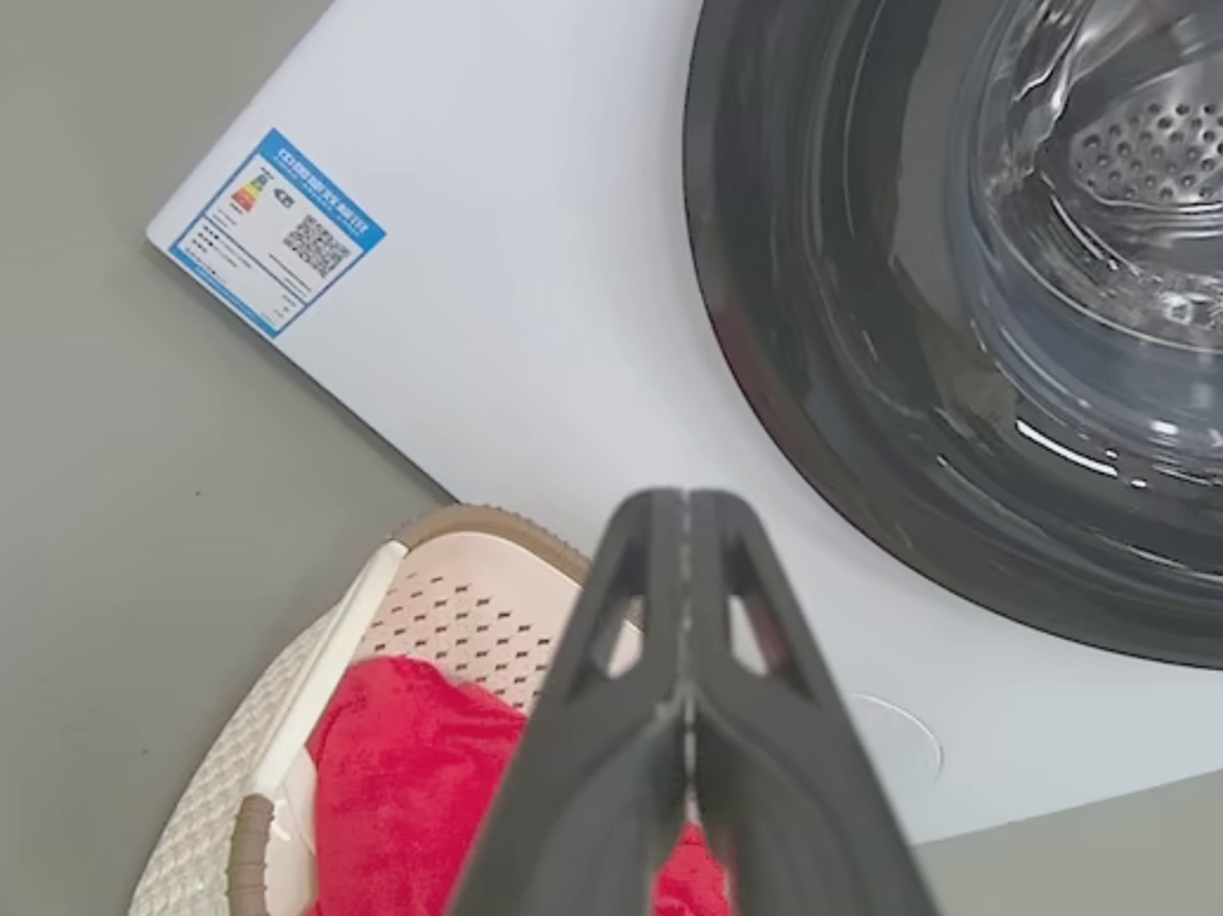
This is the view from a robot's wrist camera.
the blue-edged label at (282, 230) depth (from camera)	56 cm.
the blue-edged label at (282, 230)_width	7 cm.
